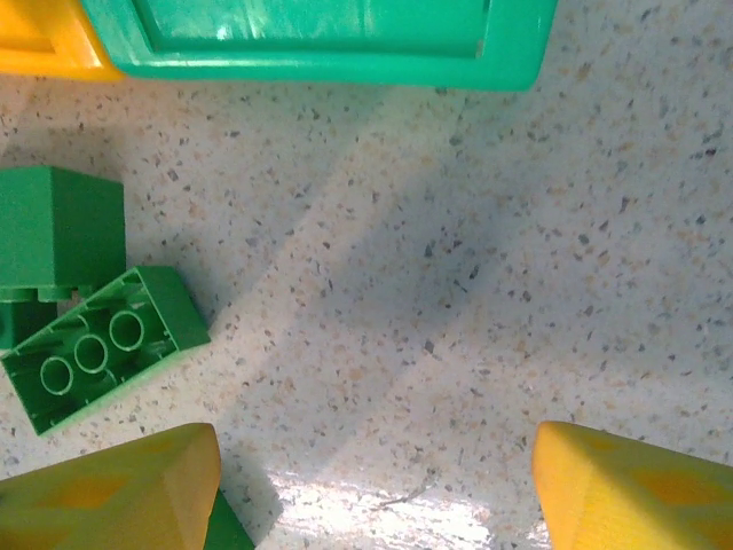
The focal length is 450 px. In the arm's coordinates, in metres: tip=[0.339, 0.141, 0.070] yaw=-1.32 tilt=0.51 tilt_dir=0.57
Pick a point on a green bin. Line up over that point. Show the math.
Green bin: at (309, 23)
Spot straight below the gripper: (405, 387)
Gap right in the image ≈ -0.019 m
Gap up in the image ≈ 0.101 m
Image right, in the arm's axes = (cos(yaw), sin(yaw)) = (cos(-1.32), sin(-1.32)) = (0.248, -0.969)
Image up, in the arm's axes = (-sin(yaw), cos(yaw)) = (0.969, 0.248)
Move = gap right * image right + gap up * image up = -0.019 * (0.248, -0.969) + 0.101 * (0.969, 0.248) = (0.093, 0.043) m
Goal = tip + move = (0.339, 0.141) + (0.093, 0.043) = (0.432, 0.184) m
Length of the move = sqrt(0.093^2 + 0.043^2) = 0.102 m
Already lined up (within 0.02 m)? 0.102 >= 0.02, so no
